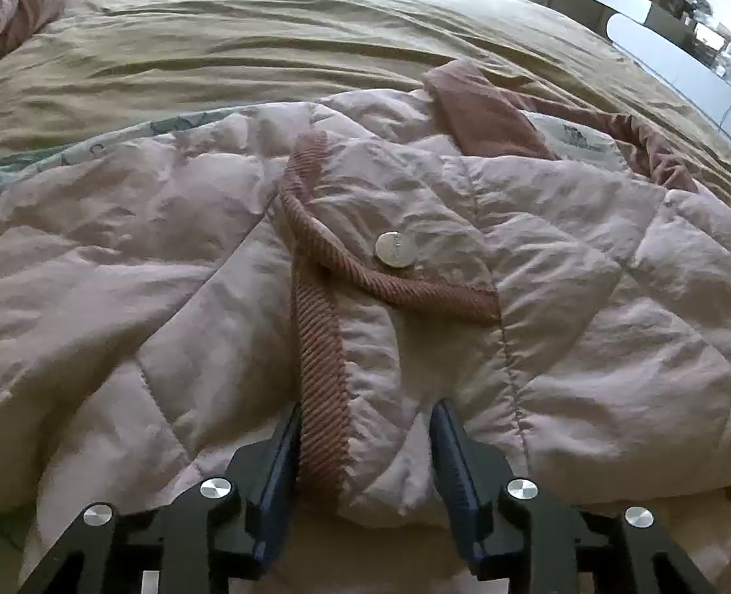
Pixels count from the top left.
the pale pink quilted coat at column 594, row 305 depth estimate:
12.1 cm
